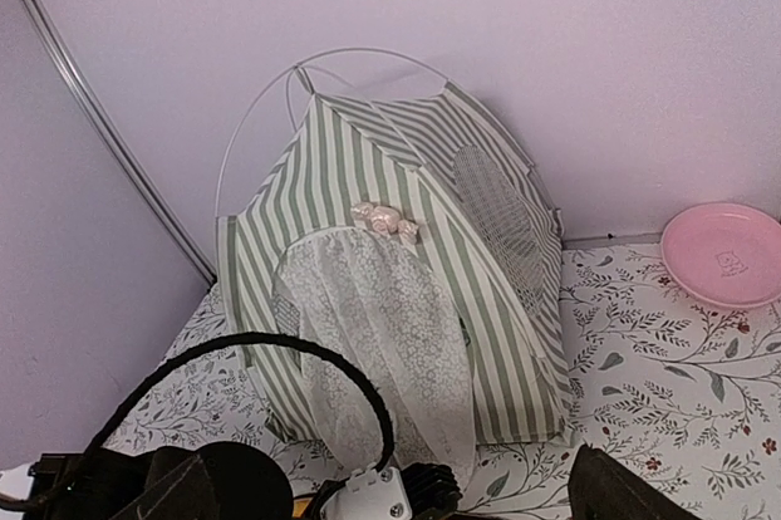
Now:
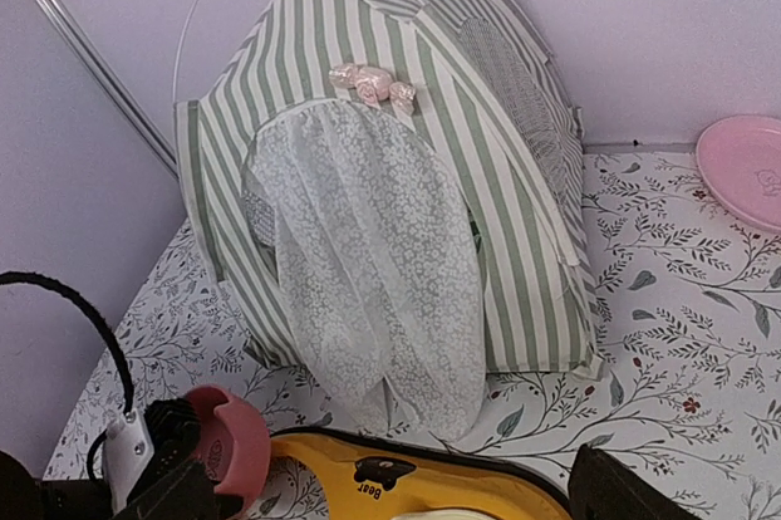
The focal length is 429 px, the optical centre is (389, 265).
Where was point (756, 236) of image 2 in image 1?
[714, 314]
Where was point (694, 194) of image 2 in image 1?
[660, 280]
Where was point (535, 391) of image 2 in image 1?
[519, 458]
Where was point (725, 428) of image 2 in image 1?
[683, 481]
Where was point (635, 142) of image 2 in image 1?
[610, 235]
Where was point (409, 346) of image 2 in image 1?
[412, 423]
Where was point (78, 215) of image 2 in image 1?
[101, 292]
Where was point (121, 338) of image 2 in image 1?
[139, 410]
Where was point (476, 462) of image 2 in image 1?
[470, 519]
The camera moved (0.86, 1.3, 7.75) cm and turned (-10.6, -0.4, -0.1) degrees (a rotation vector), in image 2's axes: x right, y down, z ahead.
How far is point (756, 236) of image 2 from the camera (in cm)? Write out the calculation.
In image 1: (714, 314)
Lens distortion: too large to triangulate
Estimated depth ≈ 33.3 cm
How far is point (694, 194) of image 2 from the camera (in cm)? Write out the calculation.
In image 1: (660, 280)
Lens distortion: too large to triangulate
Estimated depth ≈ 39.8 cm
